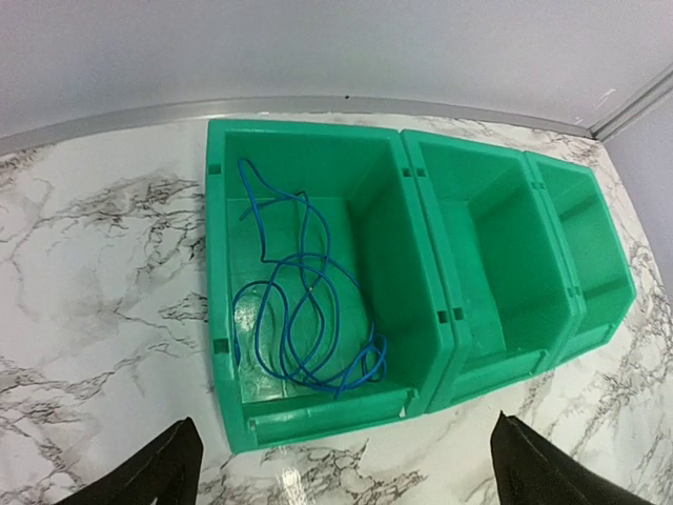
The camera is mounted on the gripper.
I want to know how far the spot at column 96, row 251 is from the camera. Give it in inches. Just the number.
8.2
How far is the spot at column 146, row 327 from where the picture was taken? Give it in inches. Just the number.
8.0
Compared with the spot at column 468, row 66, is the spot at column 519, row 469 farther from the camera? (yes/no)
No
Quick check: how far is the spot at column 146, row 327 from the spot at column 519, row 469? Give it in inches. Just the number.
8.6
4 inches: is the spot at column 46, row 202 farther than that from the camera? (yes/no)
Yes
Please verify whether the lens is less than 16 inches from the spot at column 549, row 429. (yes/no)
Yes
